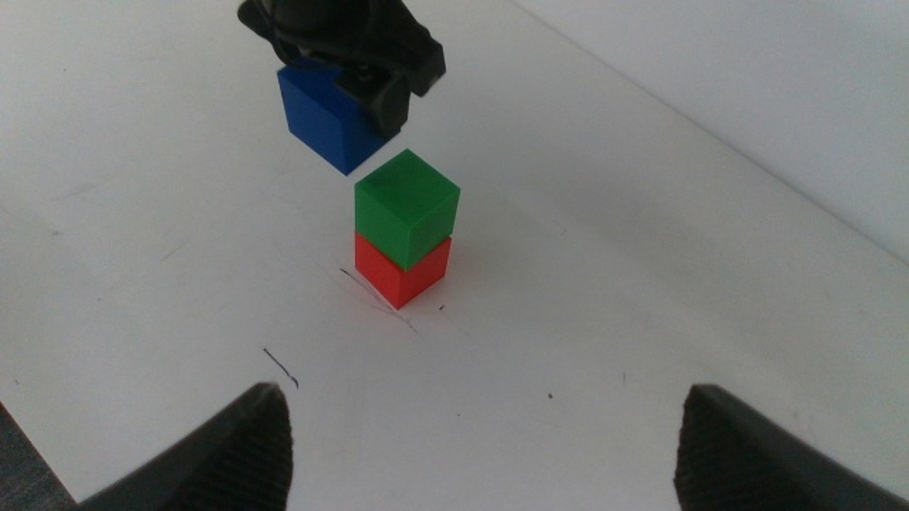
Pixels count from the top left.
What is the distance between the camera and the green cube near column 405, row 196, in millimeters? Roughly 415mm.
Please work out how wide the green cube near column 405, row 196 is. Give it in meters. Just about 0.068m.
